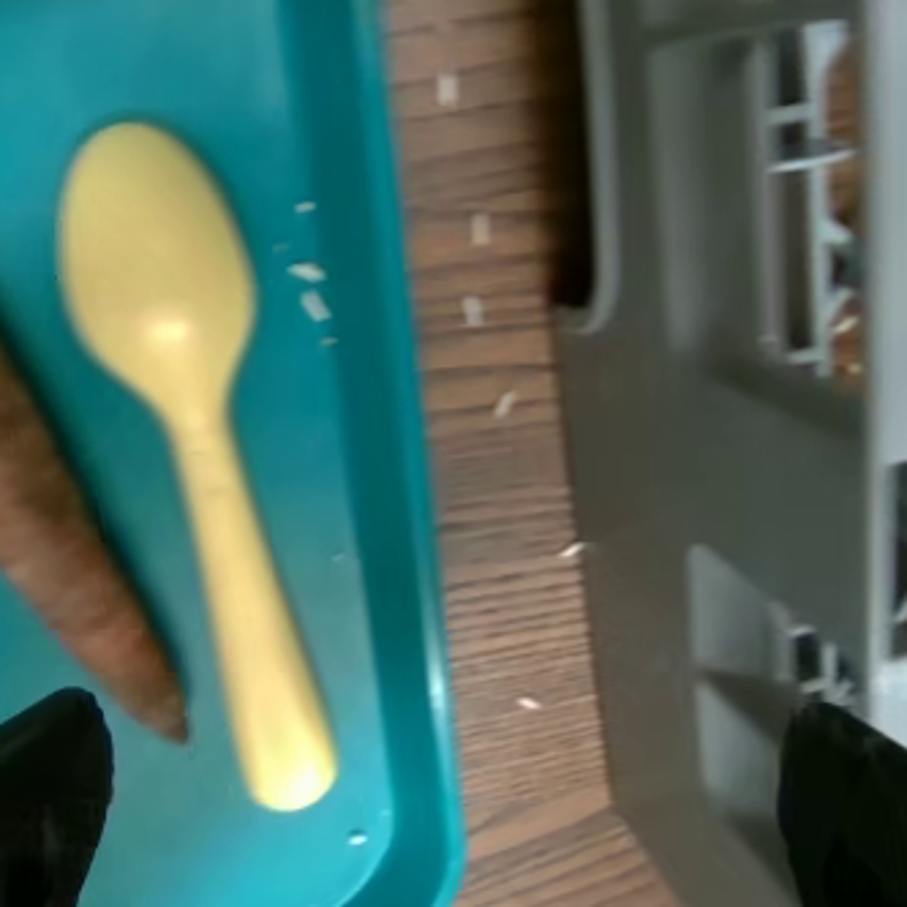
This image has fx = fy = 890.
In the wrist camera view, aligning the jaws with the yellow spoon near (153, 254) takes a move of 55 mm to the left and 28 mm up.
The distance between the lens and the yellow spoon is 167 mm.
